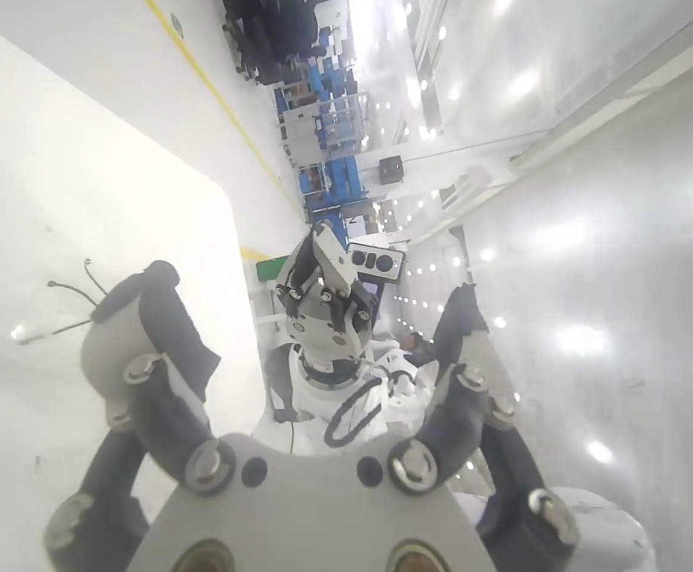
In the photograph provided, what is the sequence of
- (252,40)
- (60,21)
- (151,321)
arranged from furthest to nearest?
(252,40) → (60,21) → (151,321)

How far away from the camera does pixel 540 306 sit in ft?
16.463

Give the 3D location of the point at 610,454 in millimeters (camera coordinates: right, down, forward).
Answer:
(3662, 2360, 4268)

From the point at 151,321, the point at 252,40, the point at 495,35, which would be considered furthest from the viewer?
the point at 495,35

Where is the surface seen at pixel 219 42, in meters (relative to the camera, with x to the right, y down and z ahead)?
(-1.307, -2.475, 2.548)

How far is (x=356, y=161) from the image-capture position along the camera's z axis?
580.0 cm

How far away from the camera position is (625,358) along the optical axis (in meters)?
4.048

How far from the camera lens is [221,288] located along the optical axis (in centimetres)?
56.4

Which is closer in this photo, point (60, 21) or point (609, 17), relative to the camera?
point (60, 21)

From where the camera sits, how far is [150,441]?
0.063 m

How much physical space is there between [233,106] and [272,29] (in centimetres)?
113.3

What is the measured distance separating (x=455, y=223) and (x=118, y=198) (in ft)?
23.578

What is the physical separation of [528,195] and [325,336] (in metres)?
6.117

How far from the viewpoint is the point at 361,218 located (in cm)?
654.4

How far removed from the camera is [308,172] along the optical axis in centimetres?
580.1

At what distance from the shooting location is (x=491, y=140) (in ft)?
17.756

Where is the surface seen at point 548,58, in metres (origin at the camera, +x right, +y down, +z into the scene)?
(2.990, -3.426, 4.321)

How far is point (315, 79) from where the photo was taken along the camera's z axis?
4.658 m

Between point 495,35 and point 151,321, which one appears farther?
point 495,35

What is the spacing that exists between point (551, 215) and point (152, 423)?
5954 mm

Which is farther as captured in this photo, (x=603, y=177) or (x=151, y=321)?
(x=603, y=177)

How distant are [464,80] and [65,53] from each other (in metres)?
6.532

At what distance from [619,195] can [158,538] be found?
560.5 cm
